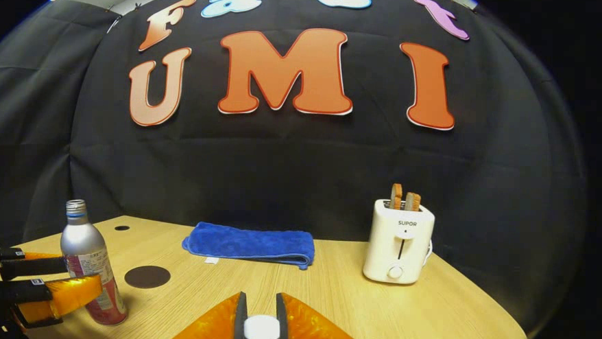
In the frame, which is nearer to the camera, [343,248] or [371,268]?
[371,268]

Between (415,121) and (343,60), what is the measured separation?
10.27 inches

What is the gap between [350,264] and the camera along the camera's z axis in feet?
1.556

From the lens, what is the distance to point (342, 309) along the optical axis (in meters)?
0.295

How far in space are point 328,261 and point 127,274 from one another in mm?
473

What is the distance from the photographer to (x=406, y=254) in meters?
0.358

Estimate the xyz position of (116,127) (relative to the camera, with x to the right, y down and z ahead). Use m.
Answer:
(-0.686, -0.219, 0.613)

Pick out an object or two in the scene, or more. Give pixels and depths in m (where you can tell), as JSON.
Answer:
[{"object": "wooden table", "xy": [435, 316]}, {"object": "bottle", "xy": [87, 259], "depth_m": 0.142}, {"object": "dark round coaster", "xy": [147, 276], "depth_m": 0.311}, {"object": "folded blue towel", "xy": [250, 242], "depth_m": 0.532}, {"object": "white toaster", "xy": [398, 248], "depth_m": 0.366}]

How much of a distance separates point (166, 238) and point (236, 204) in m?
0.245

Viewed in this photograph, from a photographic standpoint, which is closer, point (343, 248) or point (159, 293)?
point (159, 293)

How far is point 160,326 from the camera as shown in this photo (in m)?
0.185

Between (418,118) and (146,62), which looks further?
(146,62)

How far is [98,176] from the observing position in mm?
633

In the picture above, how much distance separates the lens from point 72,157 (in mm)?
577

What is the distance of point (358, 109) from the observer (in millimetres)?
551

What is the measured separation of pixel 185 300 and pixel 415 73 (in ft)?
2.645

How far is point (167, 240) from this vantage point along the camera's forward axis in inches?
20.09

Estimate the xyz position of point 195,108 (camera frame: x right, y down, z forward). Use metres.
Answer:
(-0.304, -0.218, 0.580)
